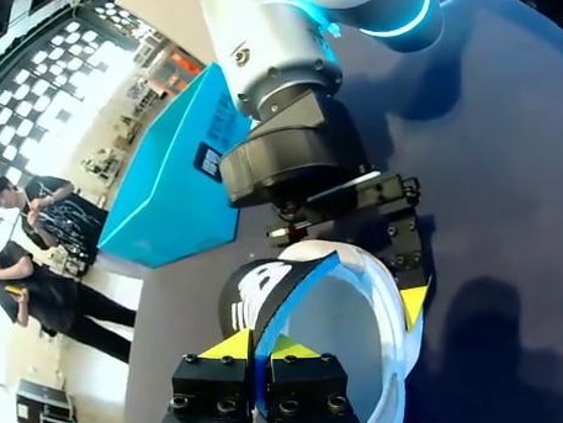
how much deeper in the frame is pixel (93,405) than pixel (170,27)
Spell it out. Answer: forty-two centimetres
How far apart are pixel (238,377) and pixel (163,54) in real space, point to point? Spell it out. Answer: four hundred twenty-two centimetres
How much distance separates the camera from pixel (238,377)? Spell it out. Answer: seven centimetres
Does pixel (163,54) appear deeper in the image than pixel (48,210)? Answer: yes
